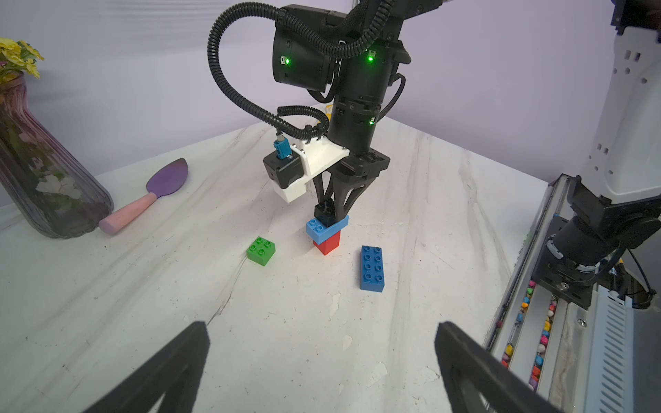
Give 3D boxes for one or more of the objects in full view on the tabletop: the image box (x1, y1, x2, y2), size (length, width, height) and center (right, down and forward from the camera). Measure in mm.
green toy brick: [246, 237, 275, 266]; [36, 31, 20]; [-111, 69, 371] mm

